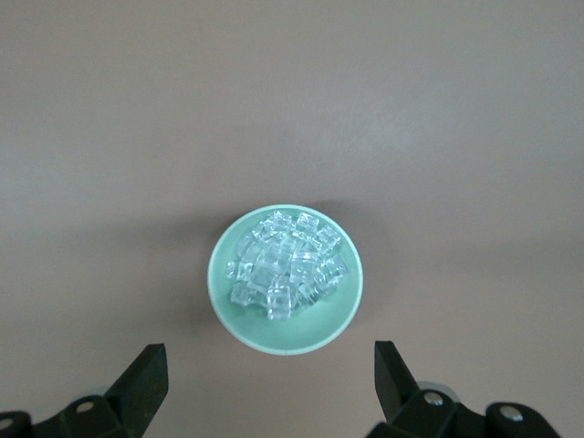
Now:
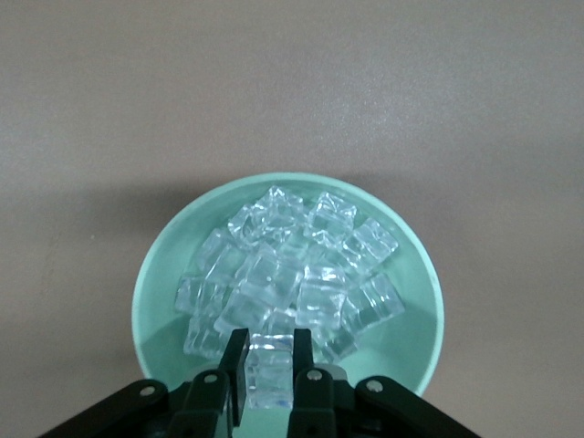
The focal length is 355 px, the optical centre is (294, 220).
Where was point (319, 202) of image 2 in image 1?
[299, 217]
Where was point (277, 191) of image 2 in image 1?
[278, 212]
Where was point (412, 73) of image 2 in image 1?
[350, 145]
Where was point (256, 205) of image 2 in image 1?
[267, 220]
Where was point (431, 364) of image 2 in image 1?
[358, 298]
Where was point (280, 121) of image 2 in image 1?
[278, 174]
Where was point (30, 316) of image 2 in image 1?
[136, 290]
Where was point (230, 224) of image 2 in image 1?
[253, 231]
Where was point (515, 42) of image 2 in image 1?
[405, 127]
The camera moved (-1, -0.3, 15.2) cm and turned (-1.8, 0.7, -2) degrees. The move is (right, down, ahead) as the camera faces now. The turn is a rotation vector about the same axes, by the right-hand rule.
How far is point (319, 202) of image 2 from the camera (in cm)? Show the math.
Match in image 1: (299, 217)
Lens distortion: small
With the camera's turn undone = (299, 217) rotated by (1.8, -0.7, 2) degrees = (295, 206)
Parallax in x = 295 − 319 = -24 px
Pixels from centre = 295 − 294 = 1 px
Depth = (focal length × move right − pixels from centre × move ahead) ÷ parallax = (355 × (-1) − 1 × 15.2) ÷ (-24) = (-355 − 15.2) ÷ (-24) = -370.2 ÷ (-24) = 15.4 cm
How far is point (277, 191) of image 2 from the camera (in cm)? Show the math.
Match in image 1: (278, 212)
Lens distortion: small
With the camera's turn undone = (278, 212) rotated by (1.8, -0.7, 2) degrees = (274, 200)
Parallax in y = 200 − 191 = 9 px, too small to triangulate
Depth by eye ≈ 16.3 cm
